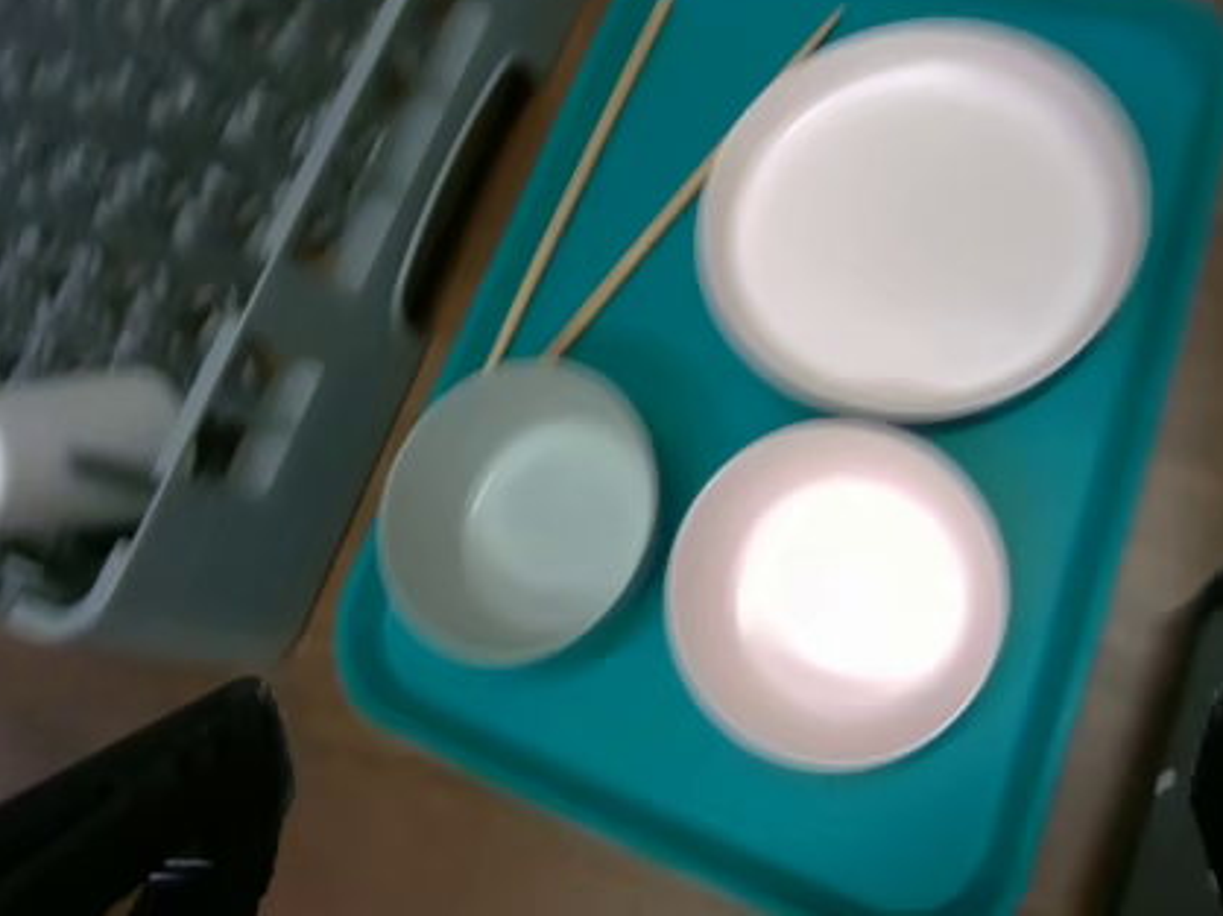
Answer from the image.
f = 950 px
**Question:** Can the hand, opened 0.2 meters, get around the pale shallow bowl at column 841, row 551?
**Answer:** Yes

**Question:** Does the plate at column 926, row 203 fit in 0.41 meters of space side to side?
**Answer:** Yes

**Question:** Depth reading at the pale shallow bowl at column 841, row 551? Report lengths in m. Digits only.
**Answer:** 0.369

